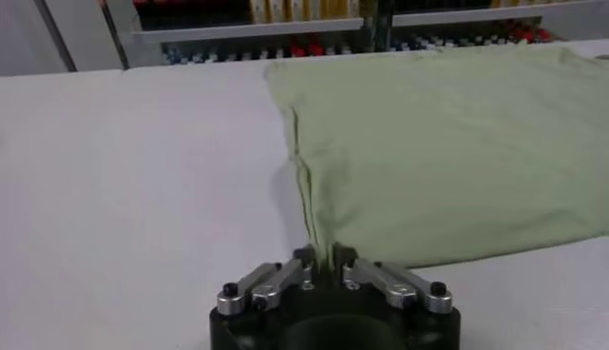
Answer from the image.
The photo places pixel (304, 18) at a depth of 1.233 m.
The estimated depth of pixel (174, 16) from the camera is 1.198 m.
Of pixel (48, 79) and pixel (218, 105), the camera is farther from pixel (48, 79).
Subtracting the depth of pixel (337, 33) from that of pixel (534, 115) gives -1.048 m.
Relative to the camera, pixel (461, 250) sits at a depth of 0.262 m.
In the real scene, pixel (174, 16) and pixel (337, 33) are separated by 0.708 m, point to point.
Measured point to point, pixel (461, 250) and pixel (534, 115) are 0.277 m apart.
